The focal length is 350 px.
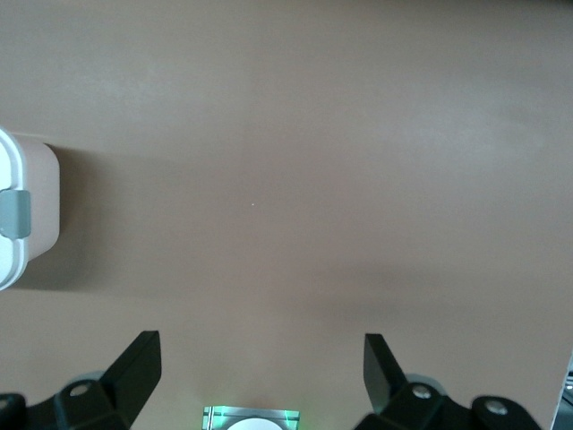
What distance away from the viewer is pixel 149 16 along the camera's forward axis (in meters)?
0.57

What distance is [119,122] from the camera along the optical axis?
58.9 centimetres

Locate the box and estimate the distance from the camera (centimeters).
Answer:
(27, 216), 47.3 centimeters

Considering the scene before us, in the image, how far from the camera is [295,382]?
2.273 feet

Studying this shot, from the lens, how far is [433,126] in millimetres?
637

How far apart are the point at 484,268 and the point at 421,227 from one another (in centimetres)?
16.4

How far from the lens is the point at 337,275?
26.18 inches

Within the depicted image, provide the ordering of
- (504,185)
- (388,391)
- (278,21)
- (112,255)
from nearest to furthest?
(388,391) → (278,21) → (112,255) → (504,185)

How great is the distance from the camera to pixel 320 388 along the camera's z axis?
700 millimetres

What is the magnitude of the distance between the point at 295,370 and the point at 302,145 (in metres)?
0.44

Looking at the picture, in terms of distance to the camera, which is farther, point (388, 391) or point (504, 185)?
point (504, 185)

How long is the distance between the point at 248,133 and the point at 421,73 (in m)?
0.33

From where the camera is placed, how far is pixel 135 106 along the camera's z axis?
1.926 ft

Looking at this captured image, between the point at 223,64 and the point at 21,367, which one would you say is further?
the point at 21,367

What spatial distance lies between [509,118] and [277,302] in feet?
1.84

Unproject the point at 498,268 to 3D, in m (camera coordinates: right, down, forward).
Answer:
(0.422, 0.105, 0.692)

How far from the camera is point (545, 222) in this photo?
686 millimetres

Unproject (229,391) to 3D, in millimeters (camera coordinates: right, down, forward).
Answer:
(-117, 348, 684)
